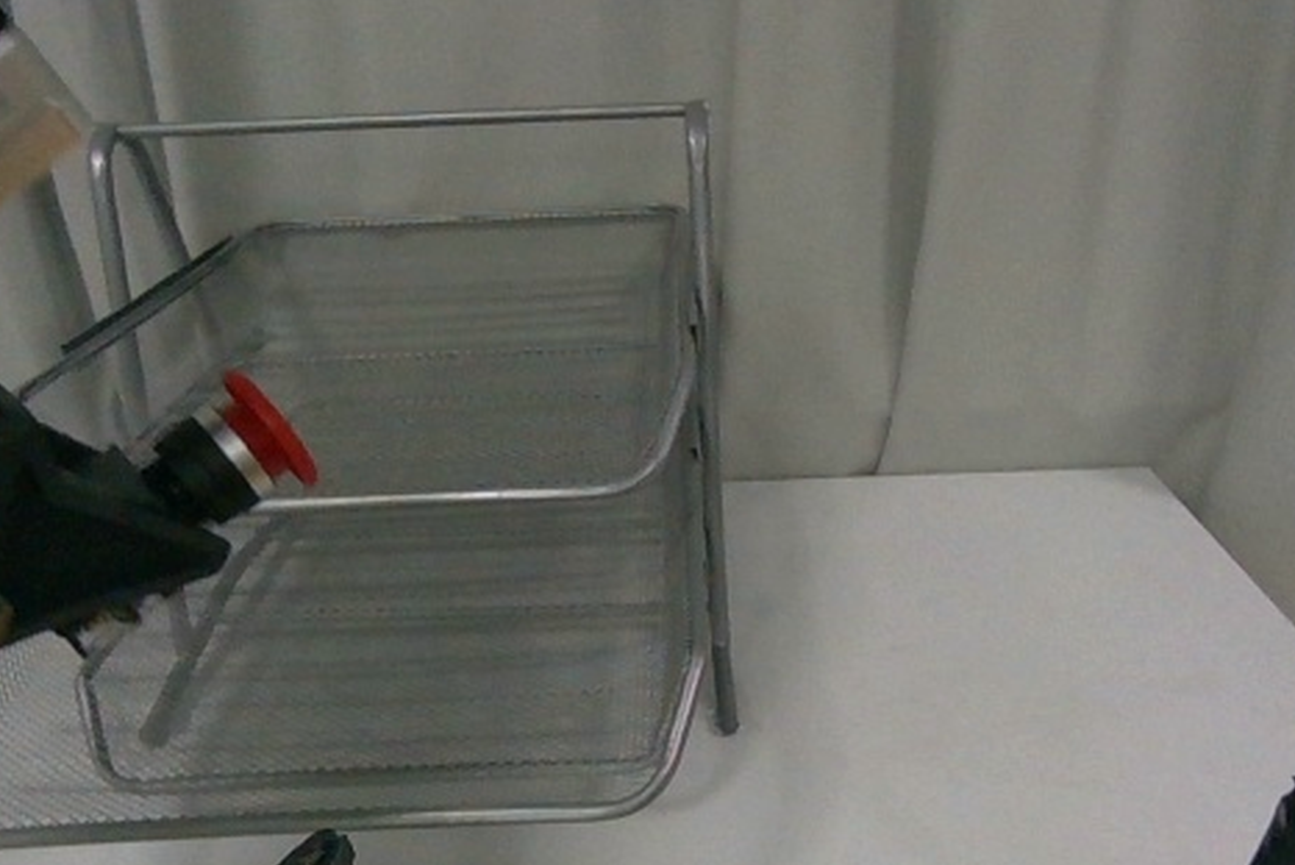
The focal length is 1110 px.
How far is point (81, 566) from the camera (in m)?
0.27
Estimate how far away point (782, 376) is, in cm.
71.4
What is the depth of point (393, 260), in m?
0.66
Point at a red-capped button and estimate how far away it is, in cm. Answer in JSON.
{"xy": [254, 418], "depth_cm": 30.0}
